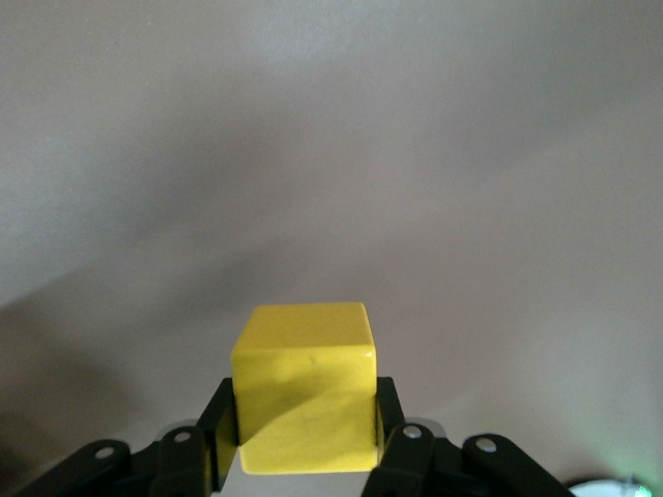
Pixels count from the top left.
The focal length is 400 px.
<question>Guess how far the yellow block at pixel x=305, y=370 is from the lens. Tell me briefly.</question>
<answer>The estimated depth of the yellow block at pixel x=305, y=370 from the camera is 136 millimeters.</answer>
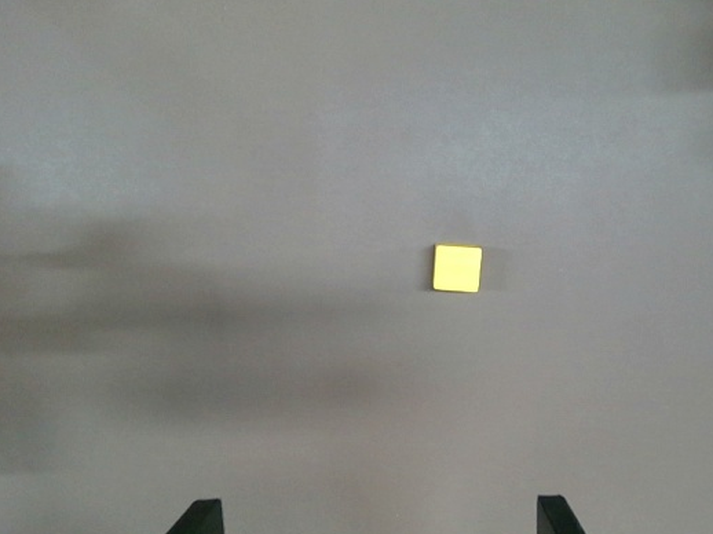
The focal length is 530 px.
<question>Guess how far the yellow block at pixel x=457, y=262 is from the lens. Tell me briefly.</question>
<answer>The estimated depth of the yellow block at pixel x=457, y=262 from the camera is 592 millimeters.</answer>
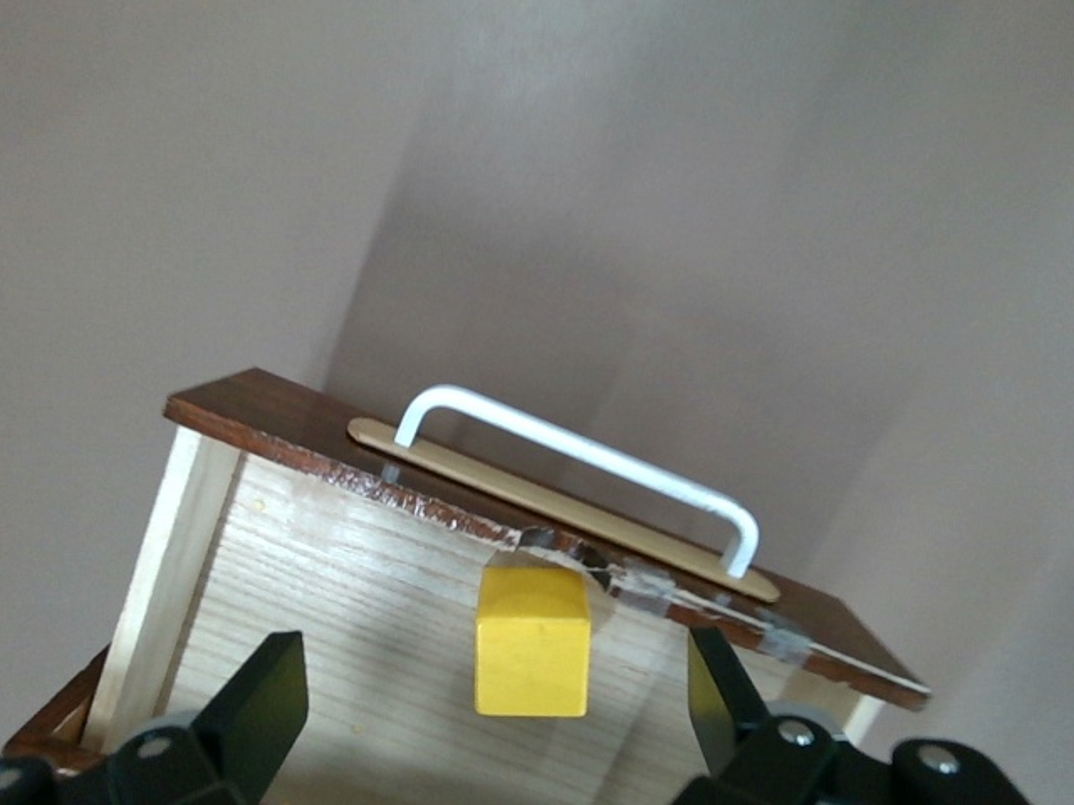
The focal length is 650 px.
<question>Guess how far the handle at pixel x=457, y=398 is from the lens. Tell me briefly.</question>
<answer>The estimated depth of the handle at pixel x=457, y=398 from the camera is 271 millimeters.</answer>
